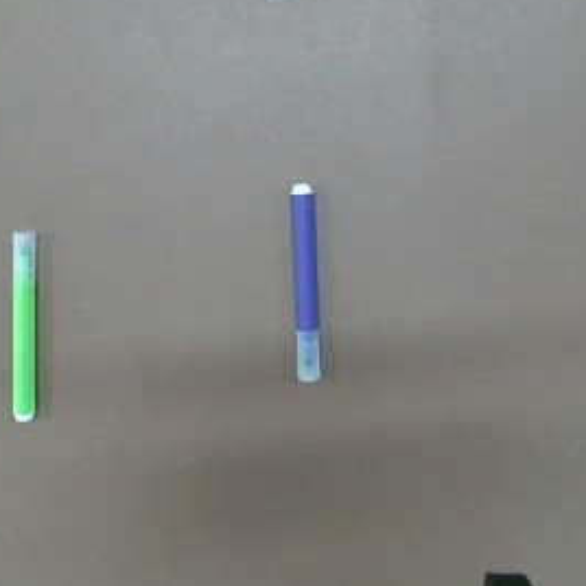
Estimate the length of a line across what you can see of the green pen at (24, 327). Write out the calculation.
Physical span ≈ 13.1 cm
Endpoints: (24, 232), (24, 420)
Apparent span = 420 − 232 = 188 px
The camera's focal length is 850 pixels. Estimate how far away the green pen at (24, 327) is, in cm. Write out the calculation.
Distance = focal length × physical span / apparent span = 850 × 13.1 / 188 = 59.2 cm
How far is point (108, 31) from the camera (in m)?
0.553
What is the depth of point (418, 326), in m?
0.569
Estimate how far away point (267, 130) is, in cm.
55.7
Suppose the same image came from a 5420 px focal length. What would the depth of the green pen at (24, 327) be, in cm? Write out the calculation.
Distance = focal length × physical span / apparent span = 5420 × 13.1 / 188 = 377.7 cm
